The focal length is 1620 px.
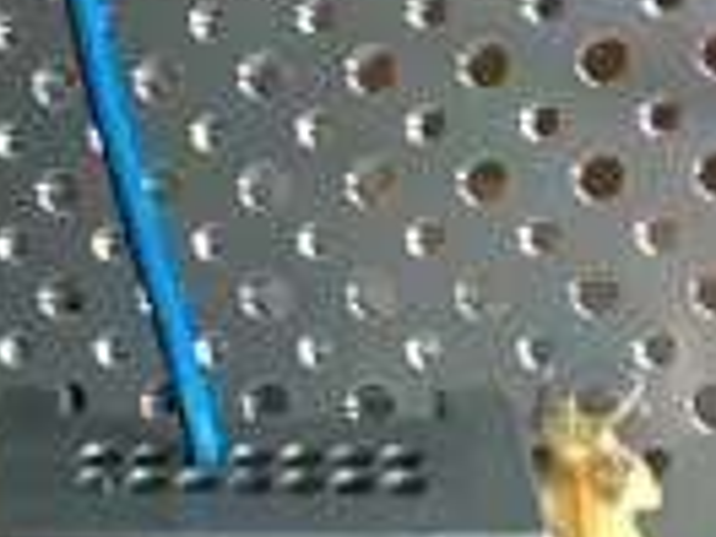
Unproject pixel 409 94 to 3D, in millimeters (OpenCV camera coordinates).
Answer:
(9, -31, 293)

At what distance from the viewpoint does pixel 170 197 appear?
30.5cm

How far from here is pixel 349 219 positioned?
0.971 ft

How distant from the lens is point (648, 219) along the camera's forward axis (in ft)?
0.941

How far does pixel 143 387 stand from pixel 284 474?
0.610ft

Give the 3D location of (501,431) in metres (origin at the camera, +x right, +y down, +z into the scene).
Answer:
(0.011, 0.013, 0.128)

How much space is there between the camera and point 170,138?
11.88 inches

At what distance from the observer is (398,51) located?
0.964 ft

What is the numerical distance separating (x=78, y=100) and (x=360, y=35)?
0.055 meters

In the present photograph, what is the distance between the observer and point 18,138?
0.311 metres

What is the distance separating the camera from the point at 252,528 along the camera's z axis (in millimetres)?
115

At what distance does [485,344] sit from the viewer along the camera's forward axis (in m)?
0.292

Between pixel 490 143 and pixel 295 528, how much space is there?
0.182 m

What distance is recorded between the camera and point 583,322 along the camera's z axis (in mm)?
289

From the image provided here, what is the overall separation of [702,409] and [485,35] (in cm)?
7.6

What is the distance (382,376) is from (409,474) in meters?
0.174

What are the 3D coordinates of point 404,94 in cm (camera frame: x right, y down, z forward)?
(0.8, -3.1, 29.4)
